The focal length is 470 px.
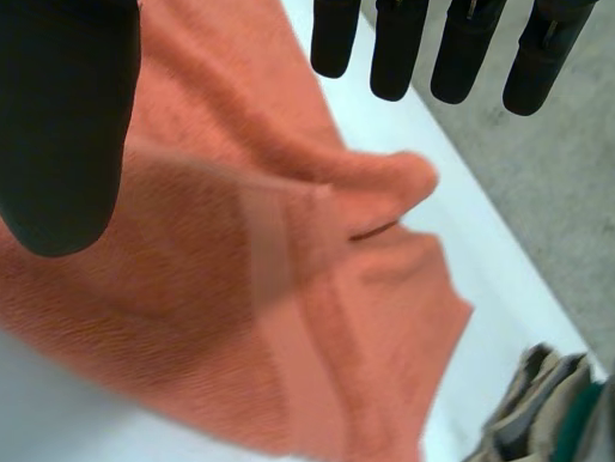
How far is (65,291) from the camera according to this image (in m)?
0.195

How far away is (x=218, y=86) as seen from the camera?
1.062ft

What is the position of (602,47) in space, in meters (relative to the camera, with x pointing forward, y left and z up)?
(0.539, -0.352, 0.219)

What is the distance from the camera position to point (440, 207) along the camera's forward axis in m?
0.514

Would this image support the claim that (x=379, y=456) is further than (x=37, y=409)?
Yes

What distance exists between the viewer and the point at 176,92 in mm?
310

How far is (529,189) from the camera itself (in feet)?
2.056

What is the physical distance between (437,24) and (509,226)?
299 mm

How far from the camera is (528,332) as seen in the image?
0.509m

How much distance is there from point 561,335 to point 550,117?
0.909ft

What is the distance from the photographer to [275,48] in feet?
1.364

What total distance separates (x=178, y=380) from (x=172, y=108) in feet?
0.566

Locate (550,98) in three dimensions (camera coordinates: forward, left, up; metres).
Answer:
(0.584, -0.311, 0.169)

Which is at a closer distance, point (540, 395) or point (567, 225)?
point (540, 395)

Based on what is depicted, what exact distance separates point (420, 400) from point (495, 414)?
0.100 meters

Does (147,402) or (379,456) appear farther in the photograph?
(379,456)

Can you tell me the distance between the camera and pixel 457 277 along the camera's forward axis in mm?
453

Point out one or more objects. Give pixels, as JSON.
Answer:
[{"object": "towel", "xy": [221, 281]}]
